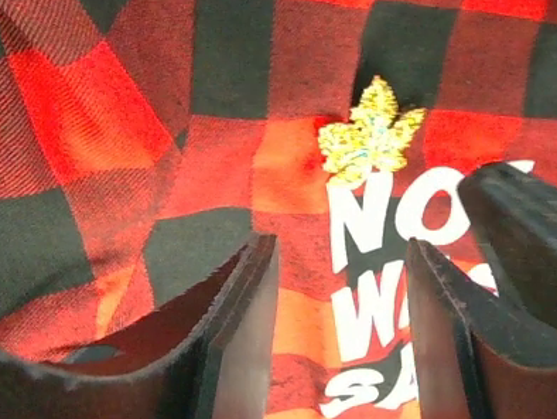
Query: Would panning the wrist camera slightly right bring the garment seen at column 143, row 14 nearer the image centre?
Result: No.
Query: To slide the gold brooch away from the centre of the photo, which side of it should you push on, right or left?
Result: Left.
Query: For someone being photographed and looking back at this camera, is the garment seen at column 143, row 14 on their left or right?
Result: Right.
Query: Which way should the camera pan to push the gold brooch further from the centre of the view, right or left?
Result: Left.
